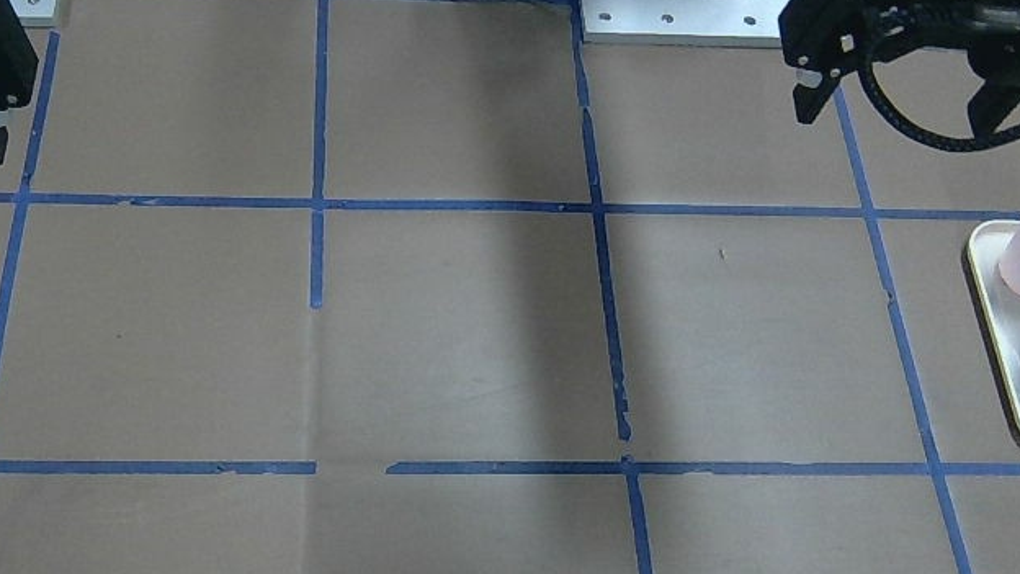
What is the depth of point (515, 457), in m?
0.865
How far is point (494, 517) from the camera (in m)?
0.839
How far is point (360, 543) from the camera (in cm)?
82.8
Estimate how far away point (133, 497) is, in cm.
83.5
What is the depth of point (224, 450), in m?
0.857
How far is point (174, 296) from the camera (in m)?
0.920
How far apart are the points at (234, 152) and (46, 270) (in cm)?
18.9
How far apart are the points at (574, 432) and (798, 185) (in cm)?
32.2
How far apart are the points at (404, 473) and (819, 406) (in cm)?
33.4
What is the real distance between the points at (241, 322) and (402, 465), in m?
0.174
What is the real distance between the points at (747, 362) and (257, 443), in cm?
39.4
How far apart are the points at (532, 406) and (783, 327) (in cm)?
22.7
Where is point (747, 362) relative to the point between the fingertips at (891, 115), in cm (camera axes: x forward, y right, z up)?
33.5, 2.8, -14.4
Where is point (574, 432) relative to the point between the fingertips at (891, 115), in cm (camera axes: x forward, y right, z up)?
30.0, -11.6, -19.6
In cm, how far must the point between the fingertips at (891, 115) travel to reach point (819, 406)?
37.7
